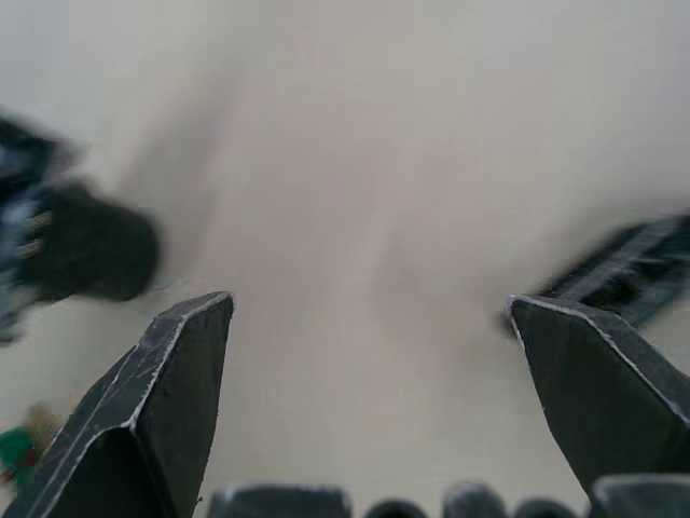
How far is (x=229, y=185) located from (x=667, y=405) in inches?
6.98

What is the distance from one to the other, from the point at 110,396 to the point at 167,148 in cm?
17.6

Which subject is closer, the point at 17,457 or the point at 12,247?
the point at 12,247

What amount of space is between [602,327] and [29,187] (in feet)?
0.532

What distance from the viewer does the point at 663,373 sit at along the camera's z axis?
6.3 centimetres

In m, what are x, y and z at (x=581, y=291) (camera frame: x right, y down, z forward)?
(0.072, 0.012, 0.134)

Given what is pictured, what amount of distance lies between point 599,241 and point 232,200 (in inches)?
5.81

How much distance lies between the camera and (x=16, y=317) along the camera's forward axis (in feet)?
0.459

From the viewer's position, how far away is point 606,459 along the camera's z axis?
7.0cm

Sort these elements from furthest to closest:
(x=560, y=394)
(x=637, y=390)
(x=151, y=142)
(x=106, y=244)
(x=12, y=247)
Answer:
(x=151, y=142)
(x=106, y=244)
(x=12, y=247)
(x=560, y=394)
(x=637, y=390)

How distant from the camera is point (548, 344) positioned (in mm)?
87

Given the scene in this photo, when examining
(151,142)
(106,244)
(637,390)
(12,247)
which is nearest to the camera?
(637,390)

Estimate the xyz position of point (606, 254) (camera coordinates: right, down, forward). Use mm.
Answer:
(82, 0, 137)

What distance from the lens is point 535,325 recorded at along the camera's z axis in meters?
0.092

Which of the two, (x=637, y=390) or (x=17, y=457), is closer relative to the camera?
(x=637, y=390)

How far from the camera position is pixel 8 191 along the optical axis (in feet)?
0.427

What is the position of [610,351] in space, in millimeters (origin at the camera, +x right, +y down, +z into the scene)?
(42, 16, 68)

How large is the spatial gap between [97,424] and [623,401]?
3.04 inches

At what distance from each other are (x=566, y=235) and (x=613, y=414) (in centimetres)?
8.8

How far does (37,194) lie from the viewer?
5.33 inches

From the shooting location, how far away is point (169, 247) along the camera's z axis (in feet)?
0.650

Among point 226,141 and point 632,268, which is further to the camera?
point 226,141

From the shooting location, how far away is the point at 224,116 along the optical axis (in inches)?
8.01
